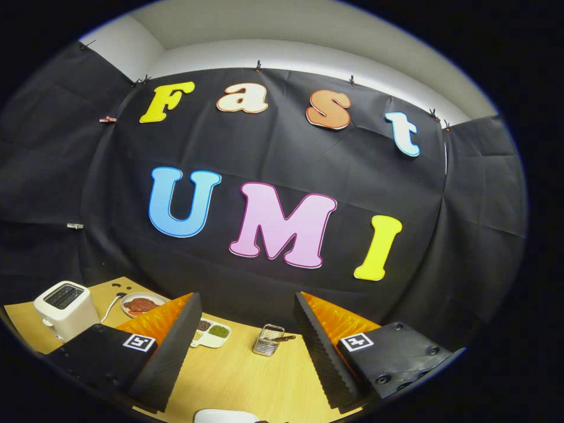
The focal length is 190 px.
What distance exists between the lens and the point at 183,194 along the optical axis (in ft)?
2.304

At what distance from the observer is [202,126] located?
721 mm

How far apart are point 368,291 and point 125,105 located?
1.804m

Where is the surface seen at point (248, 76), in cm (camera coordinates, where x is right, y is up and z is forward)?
(-13.3, 80.0, 73.9)

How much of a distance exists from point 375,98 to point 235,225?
95.4cm

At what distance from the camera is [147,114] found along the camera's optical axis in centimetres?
73.1

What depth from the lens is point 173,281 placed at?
0.687 m

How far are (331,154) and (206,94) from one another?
686 mm

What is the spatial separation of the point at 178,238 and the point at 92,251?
65.6 cm

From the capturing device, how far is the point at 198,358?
0.361m

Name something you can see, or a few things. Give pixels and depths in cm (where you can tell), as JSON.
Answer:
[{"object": "small wire holder", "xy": [269, 339]}, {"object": "wooden table", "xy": [247, 376]}, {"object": "white divided tray", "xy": [212, 335], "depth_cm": 48.0}, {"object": "small round plate", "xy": [143, 304], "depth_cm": 51.3}, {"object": "white toaster", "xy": [64, 308]}]

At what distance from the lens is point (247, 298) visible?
67.7 centimetres

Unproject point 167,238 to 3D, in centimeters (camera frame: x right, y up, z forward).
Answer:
(-47.2, -12.9, 69.4)

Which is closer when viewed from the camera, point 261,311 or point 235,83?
point 261,311

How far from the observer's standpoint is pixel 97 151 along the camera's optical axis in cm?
68.1

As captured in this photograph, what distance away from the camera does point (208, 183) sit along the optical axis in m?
0.699
